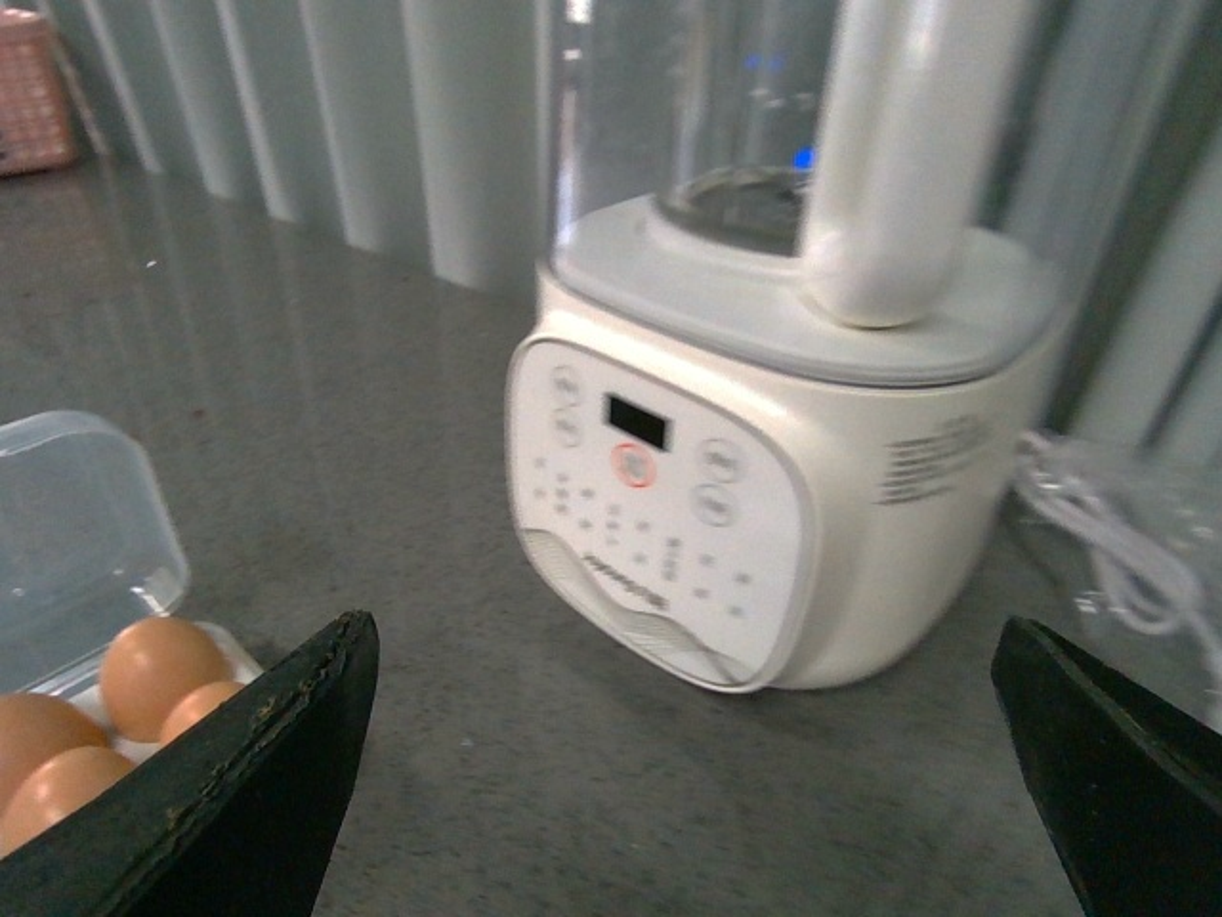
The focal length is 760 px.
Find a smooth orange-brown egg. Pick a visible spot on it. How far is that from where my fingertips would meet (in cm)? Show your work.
Where the fingertips would meet: at (671, 638), depth ≈ 10.0 cm
Smooth orange-brown egg: at (163, 658), depth ≈ 32.5 cm
Ahead = object depth - fingertip depth = 32.5 - 10.0 = 22.5 cm
Right of the fingertips ≈ -20.1 cm
Down from the fingertips ≈ 6.0 cm
Distance = √(ahead² + right² + down²) = √(22.5² + (-20.1)² + 6.0²) = 30.8 cm
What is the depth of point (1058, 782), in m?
0.087
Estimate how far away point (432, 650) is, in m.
0.417
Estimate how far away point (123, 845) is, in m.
0.061
